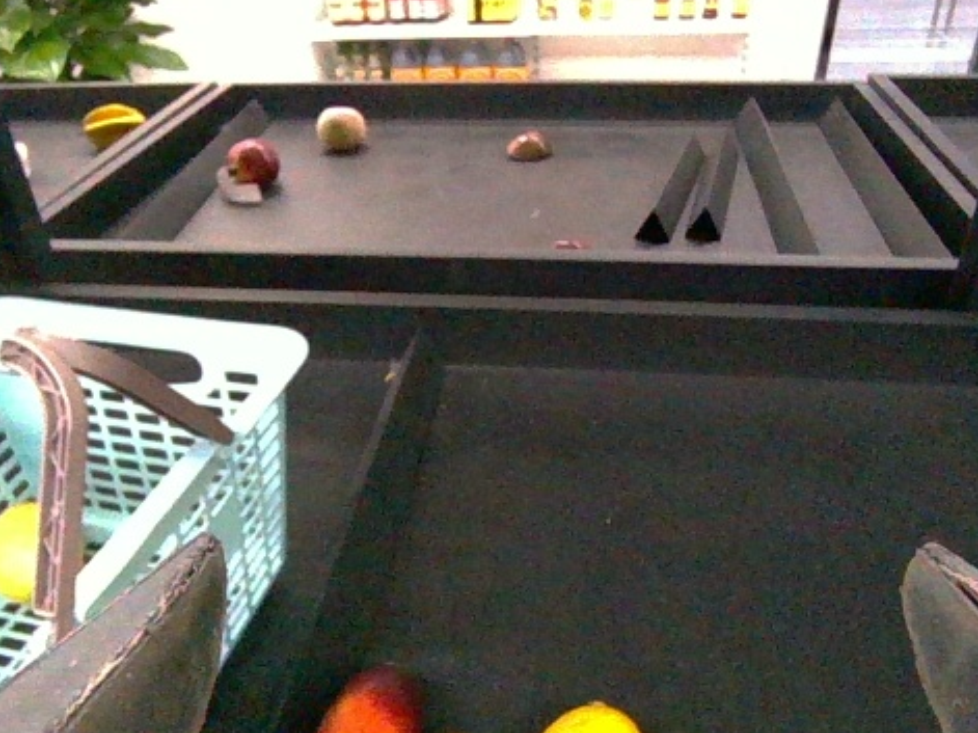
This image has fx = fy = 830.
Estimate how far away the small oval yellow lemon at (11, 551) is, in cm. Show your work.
Actual size ≈ 6.1 cm
Edge pixels: (11, 507), (11, 601)
Size in pixels = 601 - 507 = 94 px
Depth = focal length * actual size / size in pixels = 830 * 6.1 / 94 = 53.9 cm
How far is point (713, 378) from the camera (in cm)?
84.5
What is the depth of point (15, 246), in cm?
96.7
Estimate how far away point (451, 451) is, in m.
0.75
